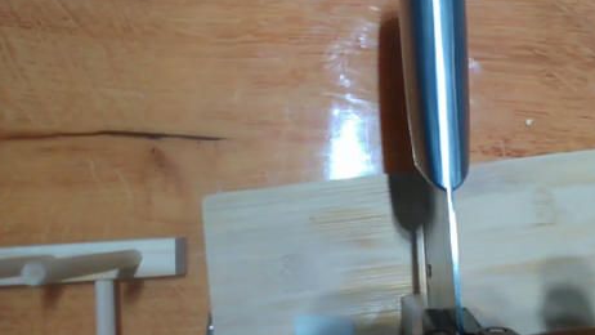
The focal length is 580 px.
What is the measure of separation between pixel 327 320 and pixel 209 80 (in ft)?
0.479

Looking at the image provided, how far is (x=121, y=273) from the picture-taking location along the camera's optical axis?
0.301 m

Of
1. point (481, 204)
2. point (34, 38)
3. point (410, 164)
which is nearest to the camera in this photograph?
point (481, 204)

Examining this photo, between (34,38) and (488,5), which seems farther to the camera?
(34,38)

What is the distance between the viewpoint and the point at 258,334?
294mm

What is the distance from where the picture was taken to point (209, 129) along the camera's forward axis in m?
0.328

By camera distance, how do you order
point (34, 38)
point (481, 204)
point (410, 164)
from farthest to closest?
point (34, 38), point (410, 164), point (481, 204)

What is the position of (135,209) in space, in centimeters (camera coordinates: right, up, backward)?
(-8.7, -2.3, -32.6)

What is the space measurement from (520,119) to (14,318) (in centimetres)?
29.3

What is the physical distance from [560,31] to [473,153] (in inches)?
3.32

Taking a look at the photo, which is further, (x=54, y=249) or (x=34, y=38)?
(x=34, y=38)

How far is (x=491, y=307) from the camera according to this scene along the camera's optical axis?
0.932 feet

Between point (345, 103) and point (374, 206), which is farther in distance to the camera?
point (345, 103)

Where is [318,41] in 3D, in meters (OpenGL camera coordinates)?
(0.012, 0.070, -0.328)

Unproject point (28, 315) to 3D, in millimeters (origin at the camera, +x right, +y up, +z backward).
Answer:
(-143, -79, -323)

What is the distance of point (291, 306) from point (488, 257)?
103 millimetres

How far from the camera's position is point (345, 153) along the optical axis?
319 millimetres

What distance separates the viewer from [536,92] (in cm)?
31.3

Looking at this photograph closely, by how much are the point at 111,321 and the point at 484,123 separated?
22.6 cm

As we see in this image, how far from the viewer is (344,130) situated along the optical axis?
0.321 meters

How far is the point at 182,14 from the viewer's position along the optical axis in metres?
0.338

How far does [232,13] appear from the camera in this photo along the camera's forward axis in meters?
0.335

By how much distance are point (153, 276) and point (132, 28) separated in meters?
0.138
